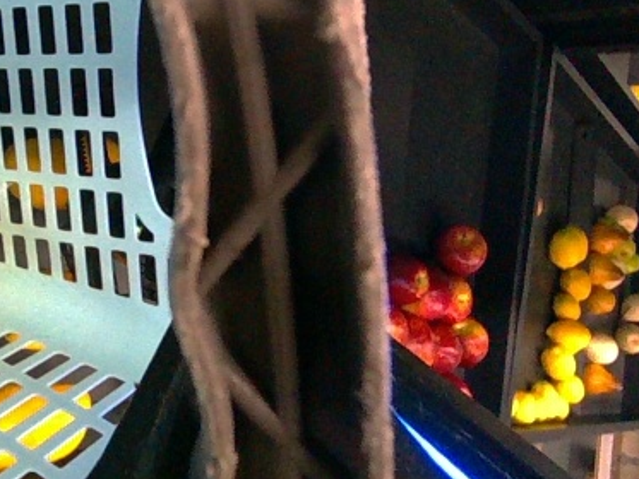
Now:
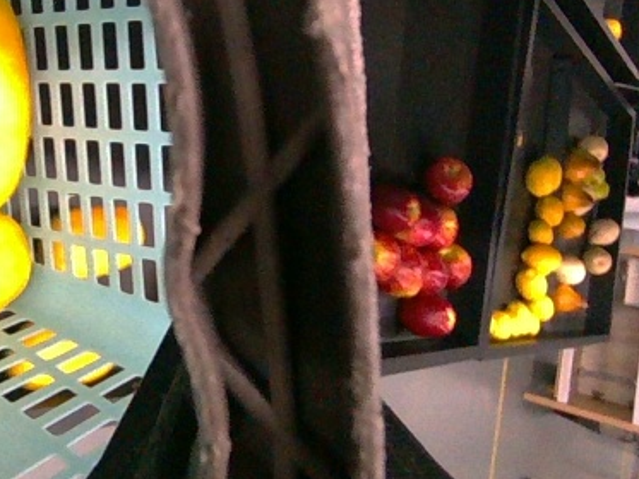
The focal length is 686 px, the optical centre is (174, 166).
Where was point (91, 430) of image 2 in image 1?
out of view
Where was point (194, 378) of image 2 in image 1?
on the gripper
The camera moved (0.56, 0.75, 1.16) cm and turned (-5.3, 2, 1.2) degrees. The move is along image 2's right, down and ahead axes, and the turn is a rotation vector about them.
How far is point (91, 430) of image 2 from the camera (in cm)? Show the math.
Match in image 1: out of view, so can't triangulate
Depth by eye: about 25.8 cm
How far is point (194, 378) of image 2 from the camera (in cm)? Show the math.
Match in image 1: it moves with the camera, so can't triangulate
Depth by eye: about 7.0 cm
